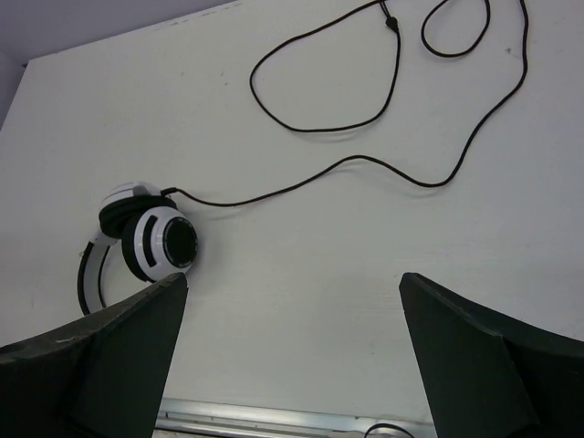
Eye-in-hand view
### How far forward is the headphones @ x=157, y=243, measured from the fingertips along where the gripper points?
18.2 centimetres

### Does the end effector have to travel left to line up with the headphones @ x=157, y=243?
Yep

